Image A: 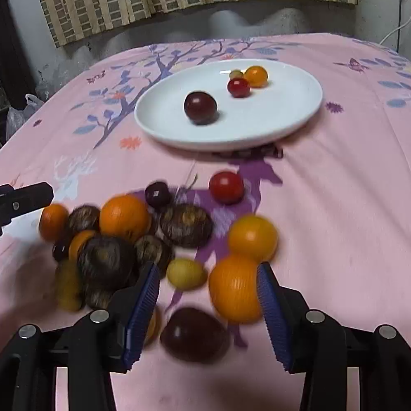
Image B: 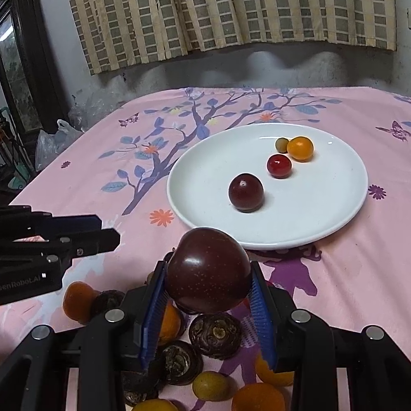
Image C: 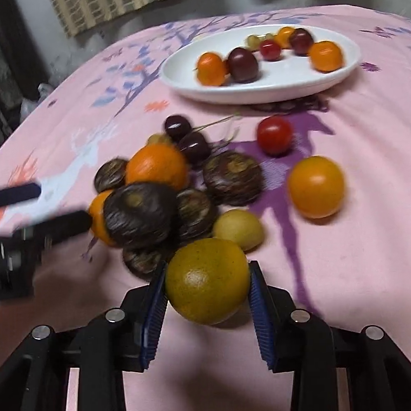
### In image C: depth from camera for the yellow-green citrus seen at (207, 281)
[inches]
The yellow-green citrus seen at (207, 281) lies at roughly 4.0 in from the camera.

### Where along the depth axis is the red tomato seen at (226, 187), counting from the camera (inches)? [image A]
Seen from the camera, the red tomato seen at (226, 187) lies at a depth of 8.7 in.

